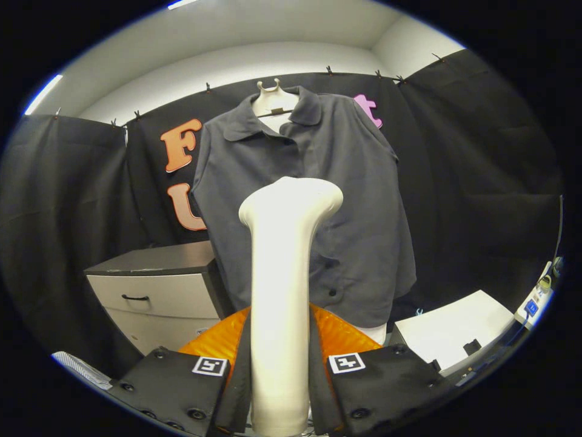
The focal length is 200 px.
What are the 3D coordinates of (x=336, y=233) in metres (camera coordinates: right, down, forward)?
(0.091, 0.033, 0.385)

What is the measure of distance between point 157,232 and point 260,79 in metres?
1.30

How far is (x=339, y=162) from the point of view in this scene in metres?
0.38

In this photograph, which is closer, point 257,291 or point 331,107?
point 257,291

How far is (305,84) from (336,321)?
53.83 inches

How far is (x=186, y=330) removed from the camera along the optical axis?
1.339 feet

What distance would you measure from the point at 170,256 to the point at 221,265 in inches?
9.83

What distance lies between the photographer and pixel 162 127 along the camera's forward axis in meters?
0.94

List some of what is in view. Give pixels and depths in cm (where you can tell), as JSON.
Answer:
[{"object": "steamer", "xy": [284, 286], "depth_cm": 10.5}, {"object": "white wall", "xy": [227, 69]}]

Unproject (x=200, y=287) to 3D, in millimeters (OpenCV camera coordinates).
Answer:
(-203, 179, 388)

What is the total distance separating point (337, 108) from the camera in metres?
0.39

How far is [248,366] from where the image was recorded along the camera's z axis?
64mm

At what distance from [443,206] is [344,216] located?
107.7cm

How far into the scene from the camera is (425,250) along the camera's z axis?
1063 mm

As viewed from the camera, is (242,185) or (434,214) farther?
(434,214)

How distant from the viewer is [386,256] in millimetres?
369

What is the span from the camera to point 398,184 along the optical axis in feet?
1.19

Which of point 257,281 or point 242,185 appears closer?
point 257,281
